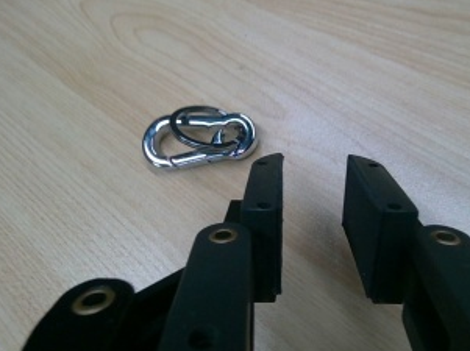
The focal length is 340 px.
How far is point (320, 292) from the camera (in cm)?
11.1
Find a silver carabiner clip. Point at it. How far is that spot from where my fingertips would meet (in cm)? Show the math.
Where the fingertips would meet: at (313, 191), depth ≈ 11.2 cm
Silver carabiner clip: at (208, 117), depth ≈ 14.1 cm
Ahead = object depth − fingertip depth = 14.1 − 11.2 = 2.9 cm
Right of the fingertips ≈ -4.1 cm
Down from the fingertips ≈ -2.9 cm
Straight-line distance = √(ahead² + right² + down²) = √(2.9² + (-4.1)² + (-2.9)²) = 5.8 cm
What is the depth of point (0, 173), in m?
0.15
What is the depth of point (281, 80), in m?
0.15
